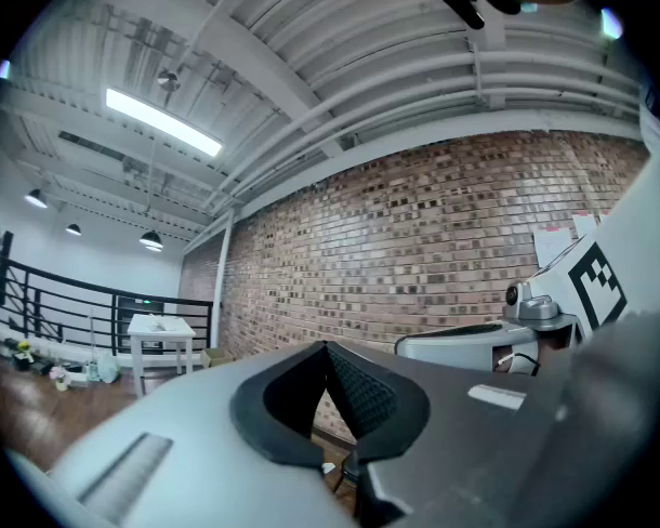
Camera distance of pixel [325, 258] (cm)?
Estimated at 139.6 cm.
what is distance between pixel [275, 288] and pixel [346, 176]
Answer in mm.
My estimate is 1355 mm.
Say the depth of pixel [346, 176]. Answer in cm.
Approximately 144.5 cm.
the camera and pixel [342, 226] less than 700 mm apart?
nope
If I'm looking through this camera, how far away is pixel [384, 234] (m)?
It's roughly 1.137 m from the lens.
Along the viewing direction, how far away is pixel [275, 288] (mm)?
Approximately 1710 mm.
